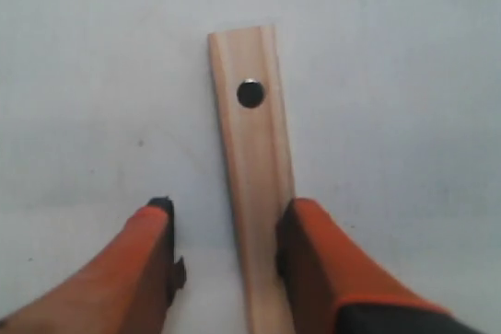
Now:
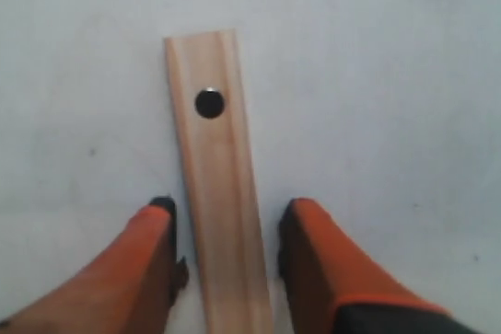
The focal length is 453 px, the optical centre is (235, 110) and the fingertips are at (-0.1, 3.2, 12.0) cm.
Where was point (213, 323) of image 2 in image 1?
[253, 312]
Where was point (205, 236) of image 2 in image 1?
[247, 223]
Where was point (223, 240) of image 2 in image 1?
[264, 227]
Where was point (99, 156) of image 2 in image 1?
[145, 148]
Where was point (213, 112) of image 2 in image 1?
[253, 102]
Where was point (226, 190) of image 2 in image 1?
[266, 176]
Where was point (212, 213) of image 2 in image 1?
[253, 200]
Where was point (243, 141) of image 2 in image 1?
[282, 129]
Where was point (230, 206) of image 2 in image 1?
[270, 193]
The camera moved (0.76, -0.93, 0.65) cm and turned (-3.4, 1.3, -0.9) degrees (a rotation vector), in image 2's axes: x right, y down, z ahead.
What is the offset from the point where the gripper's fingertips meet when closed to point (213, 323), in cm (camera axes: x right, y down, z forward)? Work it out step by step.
Same point in image 1: (253, 312)
Lens distortion: small
Corrected for the turn = (253, 312) rotated by (3.4, -1.3, 0.9) degrees = (240, 281)
Parallax in y = 281 − 323 = -42 px
Pixels from centre = 281 − 110 = 171 px
Depth = (focal length × move down − pixels from centre × move ahead) ÷ parallax = (453 × (-0.93) − 171 × 0.65) ÷ (-42) = (-421.29 − 111.15) ÷ (-42) = -532.44 ÷ (-42) = 12.7 cm
Right of the camera = (x − centre x) × depth ÷ focal length = (213 − 235) × 12.7 ÷ 453 = -0.6 cm
Down from the camera = (y − centre y) × depth ÷ focal length = (323 − 110) × 12.7 ÷ 453 = 6.0 cm
From the fingertips = (right, down, depth) − fingertips = (-0.6, 6.0, 12.7) − (-0.1, 3.2, 12.0) = (-0.5, 2.8, 0.7) cm
Between the fingers? no
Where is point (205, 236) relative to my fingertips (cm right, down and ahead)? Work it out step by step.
Same point in image 1: (247, 223)
Lens distortion: small
Corrected for the turn = (247, 223) rotated by (3.4, -1.3, 0.9) degrees = (235, 195)
Parallax in y = 195 − 236 = -41 px
Pixels from centre = 195 − 110 = 85 px
Depth = (focal length × move down − pixels from centre × move ahead) ÷ parallax = (453 × (-0.93) − 85 × 0.65) ÷ (-41) = (-421.29 − 55.25) ÷ (-41) = -476.54 ÷ (-41) = 11.6 cm
Right of the camera = (x − centre x) × depth ÷ focal length = (205 − 235) × 11.6 ÷ 453 = -0.8 cm
Down from the camera = (y − centre y) × depth ÷ focal length = (236 − 110) × 11.6 ÷ 453 = 3.2 cm
From the fingertips = (right, down, depth) − fingertips = (-0.8, 3.2, 11.6) − (-0.1, 3.2, 12.0) = (-0.7, 0.0, -0.4) cm
Between the fingers? yes
